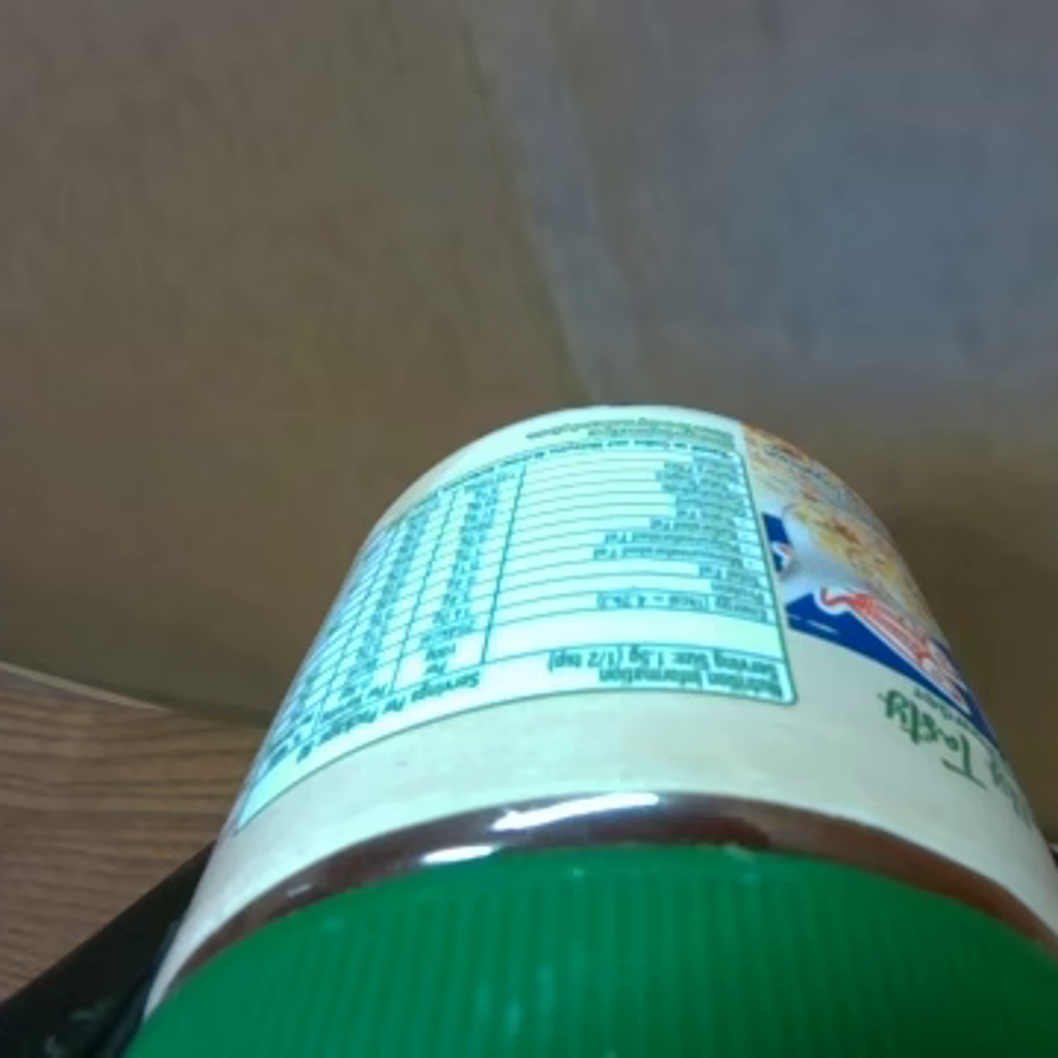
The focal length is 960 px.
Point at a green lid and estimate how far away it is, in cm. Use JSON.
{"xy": [630, 950], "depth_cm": 5.0}
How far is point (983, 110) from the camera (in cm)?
13.5
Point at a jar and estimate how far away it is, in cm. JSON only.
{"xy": [630, 824], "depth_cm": 5.7}
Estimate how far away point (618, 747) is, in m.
0.062
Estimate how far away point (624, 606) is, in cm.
7.4
